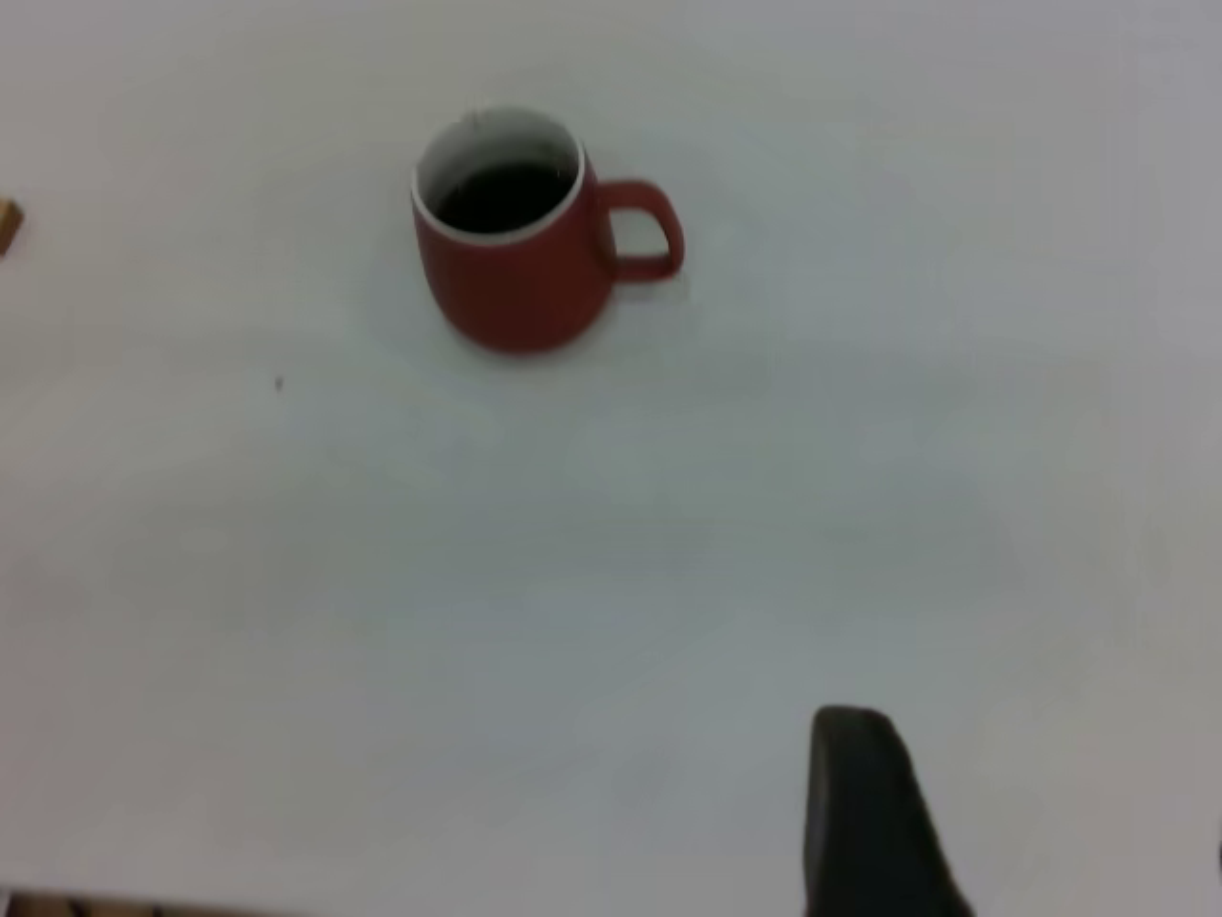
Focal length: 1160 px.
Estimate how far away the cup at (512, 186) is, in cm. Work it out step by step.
Physical span ≈ 11.7 cm
Opposite edges: (467, 115), (595, 319)
Span in pixels = √((595 − 467)² + (319 − 115)²) = 241 px
Depth = focal length × physical span / span in pixels = 1160 × 11.7 / 241 = 56.3 cm
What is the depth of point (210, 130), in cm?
66.8
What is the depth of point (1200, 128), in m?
0.62
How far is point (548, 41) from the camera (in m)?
0.69
